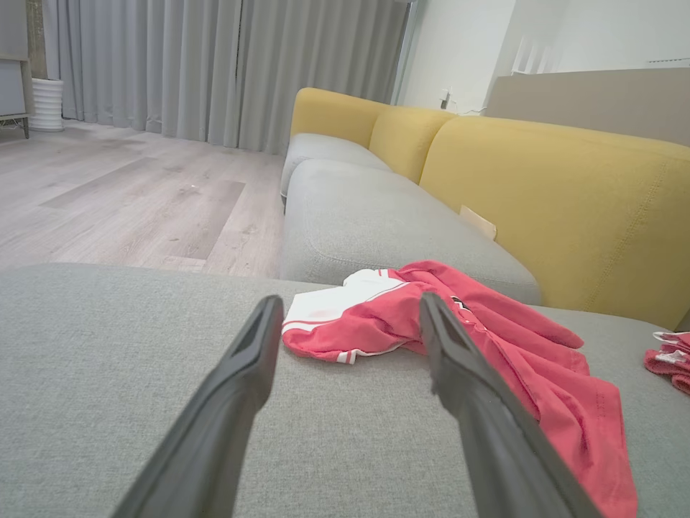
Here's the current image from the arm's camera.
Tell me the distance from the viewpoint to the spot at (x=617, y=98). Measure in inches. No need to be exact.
approximately 42 inches

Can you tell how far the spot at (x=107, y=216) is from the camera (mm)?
approximately 1431 millimetres

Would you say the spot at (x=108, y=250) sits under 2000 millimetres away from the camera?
yes

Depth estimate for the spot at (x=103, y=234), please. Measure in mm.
approximately 1281 millimetres

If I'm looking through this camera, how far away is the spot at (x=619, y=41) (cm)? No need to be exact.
approximately 137 centimetres

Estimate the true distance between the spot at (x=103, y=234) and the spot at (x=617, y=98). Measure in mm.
approximately 1788 millimetres

